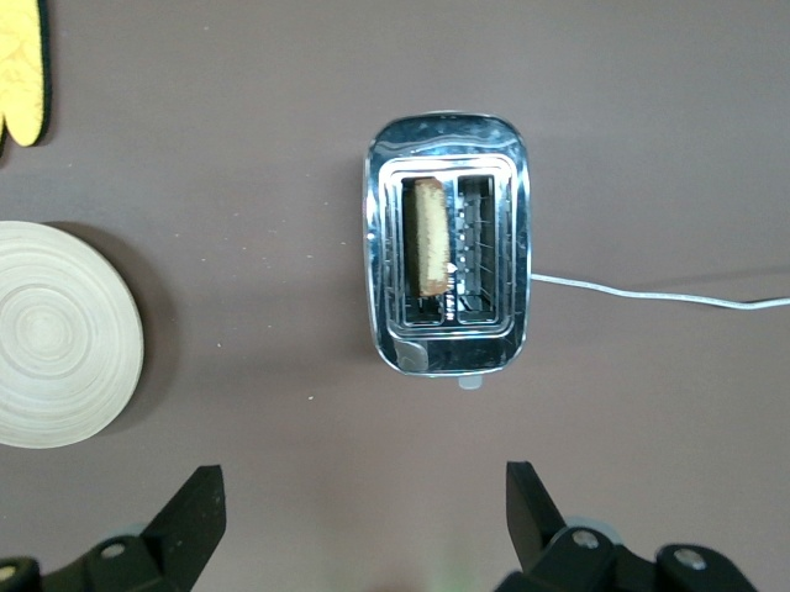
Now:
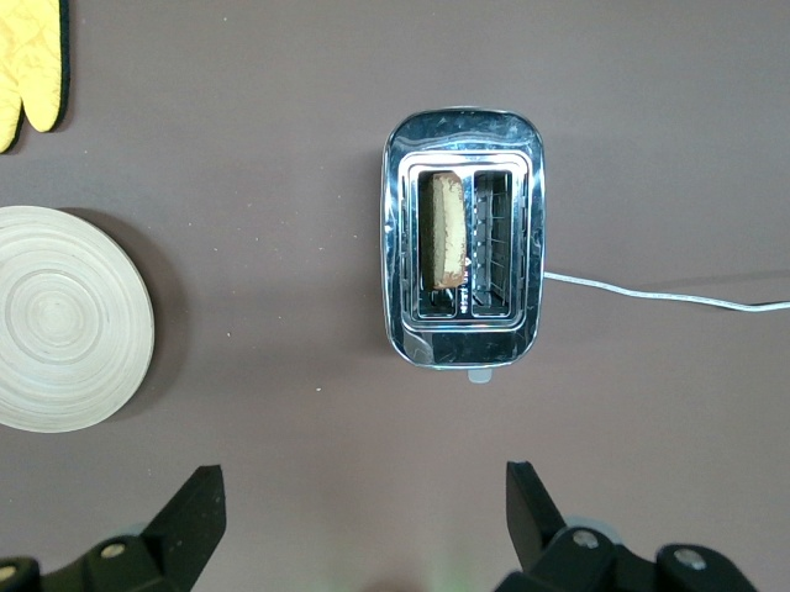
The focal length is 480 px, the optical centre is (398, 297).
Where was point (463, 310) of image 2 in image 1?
[449, 317]
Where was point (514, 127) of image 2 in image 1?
[495, 131]
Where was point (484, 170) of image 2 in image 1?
[467, 175]
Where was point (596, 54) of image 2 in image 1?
[581, 54]
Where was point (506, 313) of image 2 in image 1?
[494, 319]
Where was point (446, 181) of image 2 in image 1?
[427, 188]
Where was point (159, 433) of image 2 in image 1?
[152, 445]
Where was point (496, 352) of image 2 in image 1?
[485, 358]
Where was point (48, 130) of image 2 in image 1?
[32, 144]
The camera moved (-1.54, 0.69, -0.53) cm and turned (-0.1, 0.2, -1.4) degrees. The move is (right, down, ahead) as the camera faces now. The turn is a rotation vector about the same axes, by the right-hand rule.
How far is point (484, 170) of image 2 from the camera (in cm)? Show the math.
Same point in image 1: (467, 175)
Lens distortion: small
With the camera's turn undone = (467, 175) rotated by (0.1, -0.2, 1.4) degrees = (468, 176)
Parallax in x = 468 - 484 = -16 px
Pixels from centre = 468 - 398 = 70 px
Depth = (focal length · move right - pixels from centre · move ahead) / parallax = (480 · (-1.54) - 70 · (-0.53)) / (-16) = (-739.2 - (-37.1)) / (-16) = -702.1 / (-16) = 43.9 cm
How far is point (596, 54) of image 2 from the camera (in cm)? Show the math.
Same point in image 1: (581, 54)
Lens distortion: small
With the camera's turn undone = (581, 54) rotated by (0.1, -0.2, 1.4) degrees = (585, 58)
Parallax in x = 585 - 596 = -11 px
Pixels from centre = 585 - 398 = 187 px
Depth = (focal length · move right - pixels from centre · move ahead) / parallax = (480 · (-1.54) - 187 · (-0.53)) / (-11) = (-739.2 - (-99.11)) / (-11) = -640.09 / (-11) = 58.2 cm
